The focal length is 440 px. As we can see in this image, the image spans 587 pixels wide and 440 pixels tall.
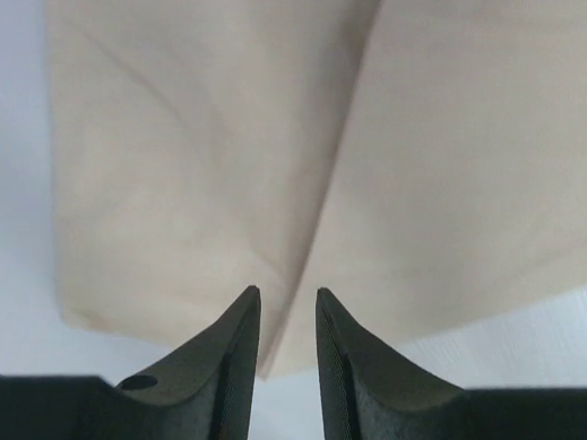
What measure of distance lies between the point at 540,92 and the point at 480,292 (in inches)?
5.31

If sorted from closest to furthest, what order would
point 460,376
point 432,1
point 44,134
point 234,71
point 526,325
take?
1. point 432,1
2. point 234,71
3. point 44,134
4. point 526,325
5. point 460,376

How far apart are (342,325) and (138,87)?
0.205m

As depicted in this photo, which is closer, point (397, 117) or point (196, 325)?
point (397, 117)

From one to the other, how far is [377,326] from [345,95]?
171mm

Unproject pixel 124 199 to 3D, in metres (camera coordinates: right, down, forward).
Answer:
(-0.112, -0.013, 0.292)

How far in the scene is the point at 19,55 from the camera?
9.88 inches

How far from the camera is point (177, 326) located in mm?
346

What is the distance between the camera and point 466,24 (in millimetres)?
222

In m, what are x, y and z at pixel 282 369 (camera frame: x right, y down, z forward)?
(-0.009, 0.123, 0.358)

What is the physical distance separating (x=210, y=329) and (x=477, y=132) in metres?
0.204

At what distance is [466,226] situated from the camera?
277mm

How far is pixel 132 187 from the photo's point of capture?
0.939ft

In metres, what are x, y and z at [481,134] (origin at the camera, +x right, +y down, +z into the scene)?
(0.105, -0.048, 0.248)

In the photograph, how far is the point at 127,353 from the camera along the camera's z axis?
0.368 m

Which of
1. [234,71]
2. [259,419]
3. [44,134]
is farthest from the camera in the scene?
[259,419]

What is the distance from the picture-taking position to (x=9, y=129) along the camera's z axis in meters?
0.274

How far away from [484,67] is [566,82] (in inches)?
1.69

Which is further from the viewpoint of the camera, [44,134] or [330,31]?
[44,134]

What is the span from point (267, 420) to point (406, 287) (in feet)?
0.630

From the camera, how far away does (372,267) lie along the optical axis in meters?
0.300

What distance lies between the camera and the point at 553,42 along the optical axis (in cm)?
22.2

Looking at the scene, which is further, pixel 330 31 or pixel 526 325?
pixel 526 325
